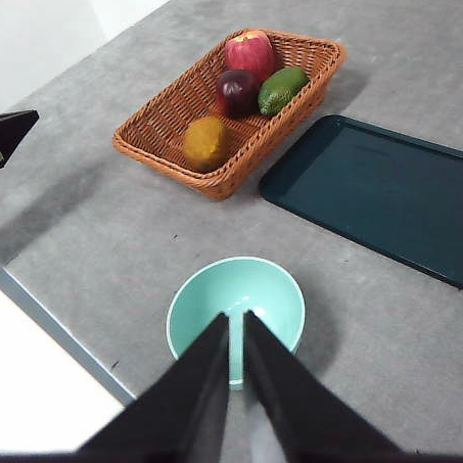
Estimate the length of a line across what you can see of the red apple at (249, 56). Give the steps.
Real size ≈ 6.6 cm
Edges: (225, 56), (273, 56)
Apparent size = 273 − 225 = 48 px
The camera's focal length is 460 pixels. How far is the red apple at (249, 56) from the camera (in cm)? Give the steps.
Depth = focal length × real size / apparent size = 460 × 6.6 / 48 = 63.2 cm
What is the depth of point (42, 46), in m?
1.413
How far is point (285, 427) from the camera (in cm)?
7.2
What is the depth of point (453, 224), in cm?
46.2
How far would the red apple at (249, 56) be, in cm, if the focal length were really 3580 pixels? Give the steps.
Depth = focal length × real size / apparent size = 3580 × 6.6 / 48 = 492.2 cm
